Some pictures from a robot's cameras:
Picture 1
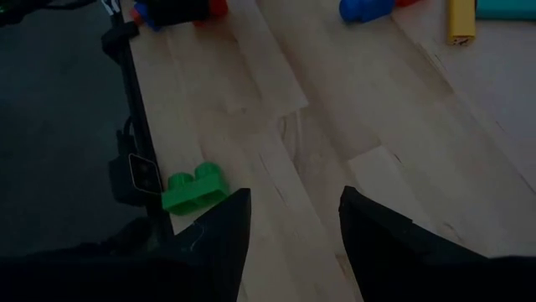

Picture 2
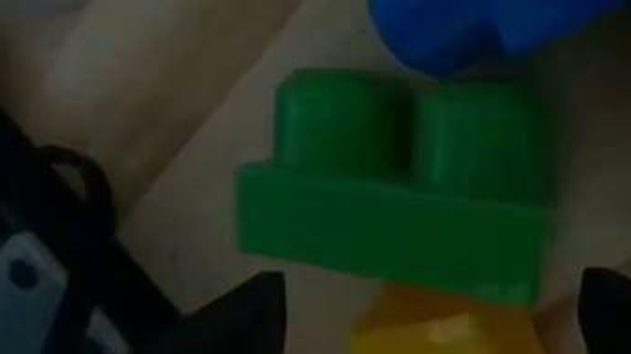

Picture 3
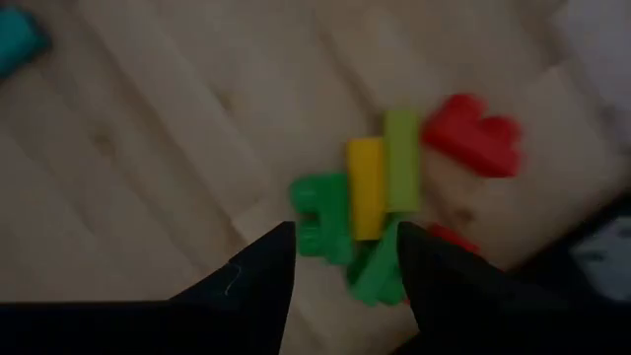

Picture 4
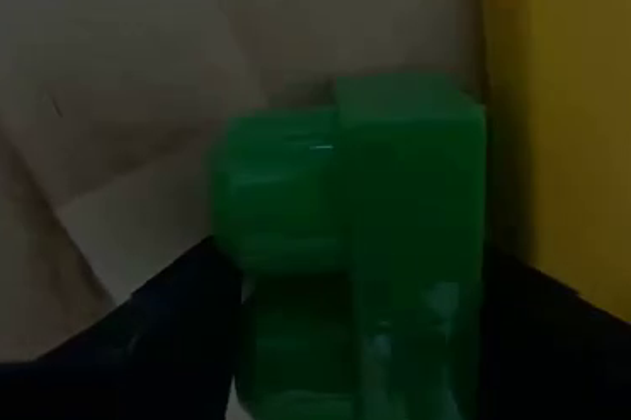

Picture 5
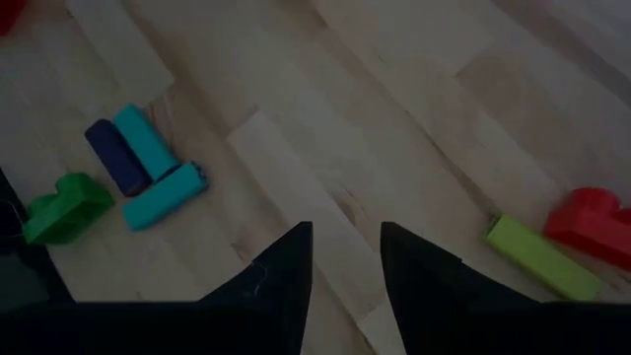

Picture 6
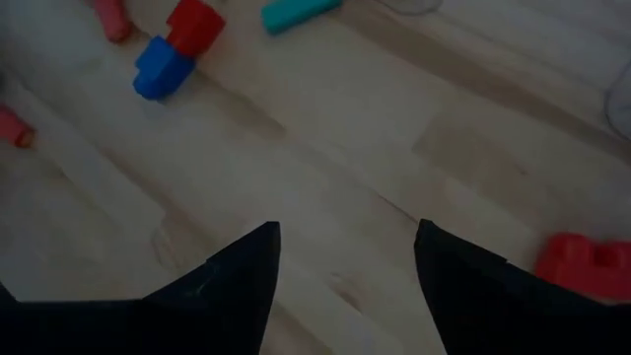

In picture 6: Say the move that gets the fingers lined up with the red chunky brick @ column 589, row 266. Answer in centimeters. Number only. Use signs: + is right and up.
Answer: (17.4, -7.6)
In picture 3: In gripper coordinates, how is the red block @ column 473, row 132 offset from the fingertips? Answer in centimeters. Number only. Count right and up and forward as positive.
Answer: (9.2, 1.0, 11.3)
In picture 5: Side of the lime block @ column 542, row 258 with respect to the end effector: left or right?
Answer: right
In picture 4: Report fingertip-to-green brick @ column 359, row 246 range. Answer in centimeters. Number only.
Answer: 3.2
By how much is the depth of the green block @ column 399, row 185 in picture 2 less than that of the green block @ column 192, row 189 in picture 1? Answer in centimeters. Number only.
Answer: 15.4
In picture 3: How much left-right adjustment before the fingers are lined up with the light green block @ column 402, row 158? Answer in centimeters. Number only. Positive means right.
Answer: 4.9
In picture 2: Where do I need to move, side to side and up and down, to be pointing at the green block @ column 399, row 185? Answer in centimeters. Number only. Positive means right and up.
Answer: (-0.7, 1.5)
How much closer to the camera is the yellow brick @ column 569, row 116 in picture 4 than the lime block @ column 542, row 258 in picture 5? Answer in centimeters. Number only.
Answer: 13.4
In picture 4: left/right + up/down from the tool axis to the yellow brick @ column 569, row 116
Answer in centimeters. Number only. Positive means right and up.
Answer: (3.4, 3.1)
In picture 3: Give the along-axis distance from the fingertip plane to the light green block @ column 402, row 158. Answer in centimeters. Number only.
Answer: 12.3
